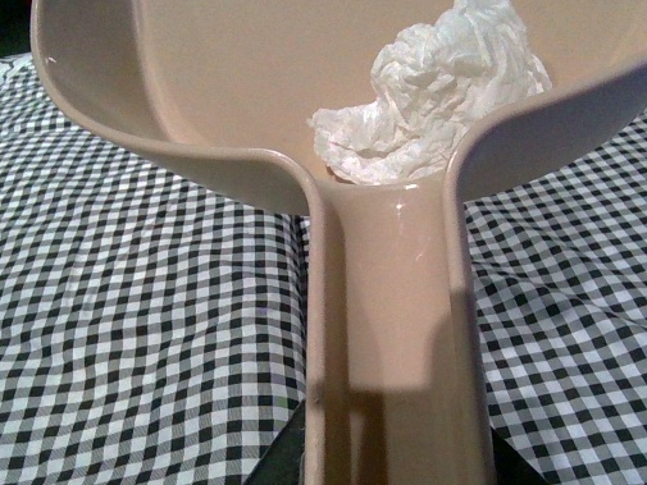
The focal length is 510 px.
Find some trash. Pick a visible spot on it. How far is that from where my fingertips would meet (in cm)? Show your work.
Where the fingertips would meet: pixel (383, 416), depth ≈ 10.2 cm
Trash: pixel (437, 91), depth ≈ 15.7 cm
Ahead = object depth − fingertip depth = 15.7 − 10.2 = 5.5 cm
Right of the fingertips ≈ 2.2 cm
Down from the fingertips ≈ -8.9 cm
Distance = √(ahead² + right² + down²) = √(5.5² + 2.2² + (-8.9)²) = 10.7 cm
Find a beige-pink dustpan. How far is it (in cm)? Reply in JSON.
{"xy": [212, 71], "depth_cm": 20.3}
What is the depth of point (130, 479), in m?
0.334
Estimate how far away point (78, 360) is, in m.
0.417
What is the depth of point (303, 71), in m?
0.193
